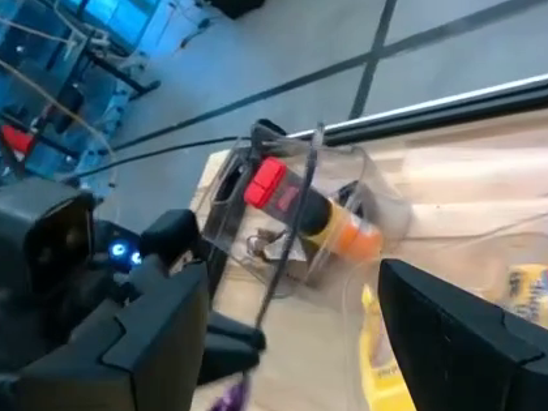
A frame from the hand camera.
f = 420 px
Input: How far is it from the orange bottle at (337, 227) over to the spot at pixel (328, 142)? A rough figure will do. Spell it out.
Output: Two hundred twenty-five millimetres
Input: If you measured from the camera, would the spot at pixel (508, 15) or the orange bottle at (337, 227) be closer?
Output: The orange bottle at (337, 227)
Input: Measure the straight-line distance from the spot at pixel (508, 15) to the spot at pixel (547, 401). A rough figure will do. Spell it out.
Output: One thousand nine hundred thirty-four millimetres
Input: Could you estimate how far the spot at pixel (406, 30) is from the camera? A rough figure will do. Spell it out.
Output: Two thousand eleven millimetres
